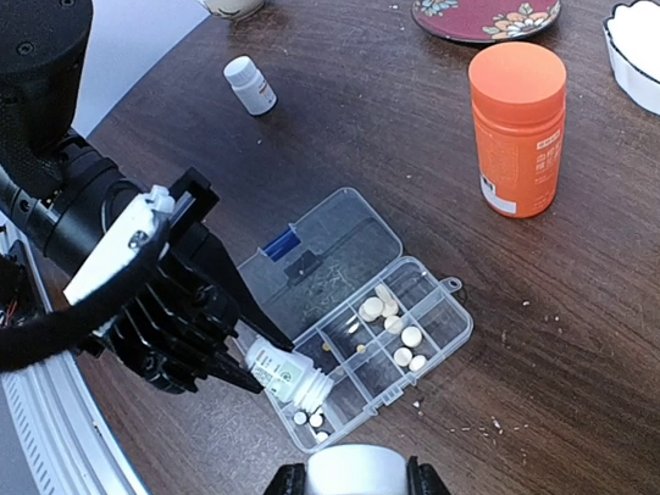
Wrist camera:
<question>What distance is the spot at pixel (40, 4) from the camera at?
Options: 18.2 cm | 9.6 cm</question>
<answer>9.6 cm</answer>
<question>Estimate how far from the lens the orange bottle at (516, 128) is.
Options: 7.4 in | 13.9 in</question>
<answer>7.4 in</answer>
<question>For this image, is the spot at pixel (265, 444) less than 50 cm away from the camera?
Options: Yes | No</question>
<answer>Yes</answer>
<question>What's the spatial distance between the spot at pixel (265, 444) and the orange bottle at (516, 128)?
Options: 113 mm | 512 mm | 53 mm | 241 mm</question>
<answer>241 mm</answer>
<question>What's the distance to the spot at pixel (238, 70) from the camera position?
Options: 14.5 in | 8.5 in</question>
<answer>14.5 in</answer>
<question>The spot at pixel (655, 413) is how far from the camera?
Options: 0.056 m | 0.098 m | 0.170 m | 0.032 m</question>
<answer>0.170 m</answer>
